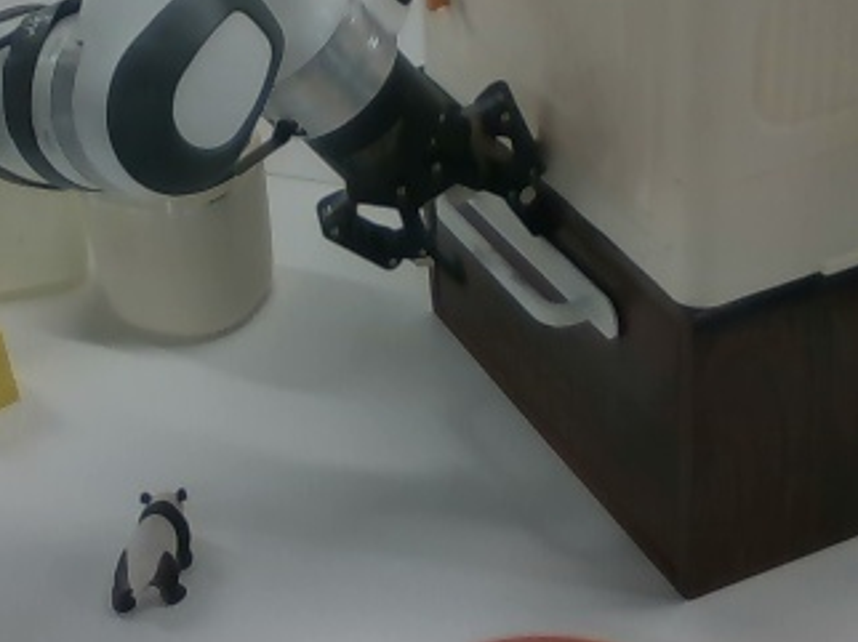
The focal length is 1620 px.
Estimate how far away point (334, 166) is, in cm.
91.6
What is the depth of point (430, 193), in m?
0.957
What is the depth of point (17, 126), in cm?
82.3
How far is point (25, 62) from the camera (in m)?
0.816
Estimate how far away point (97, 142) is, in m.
0.777
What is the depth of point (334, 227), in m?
0.962
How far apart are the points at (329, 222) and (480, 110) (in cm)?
11.1
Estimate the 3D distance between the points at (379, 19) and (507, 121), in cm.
11.1
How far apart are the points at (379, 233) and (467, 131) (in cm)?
10.0
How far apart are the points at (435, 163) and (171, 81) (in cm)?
22.4
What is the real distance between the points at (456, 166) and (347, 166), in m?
0.070
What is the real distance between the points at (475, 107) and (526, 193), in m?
0.072
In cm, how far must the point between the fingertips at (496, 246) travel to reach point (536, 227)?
3.2
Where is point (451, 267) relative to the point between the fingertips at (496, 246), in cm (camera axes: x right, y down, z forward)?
-2.9, 1.3, -0.8
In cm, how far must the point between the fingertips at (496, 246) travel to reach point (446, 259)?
3.6
